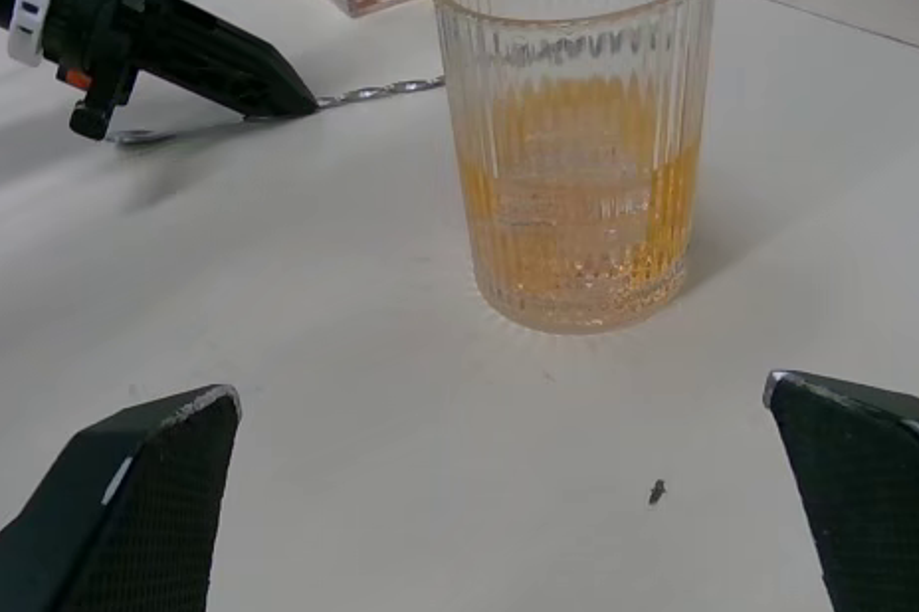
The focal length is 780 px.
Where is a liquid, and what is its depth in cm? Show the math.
Location: (581, 208)
Edge pixels: (466, 205), (690, 205)
Size in pixels = 690 - 466 = 224 px
Real size ≈ 6.1 cm
Distance = focal length · real size / size in pixels = 780 · 6.1 / 224 = 21.2 cm
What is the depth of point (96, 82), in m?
0.295
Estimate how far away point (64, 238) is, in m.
0.294
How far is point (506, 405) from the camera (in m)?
0.208
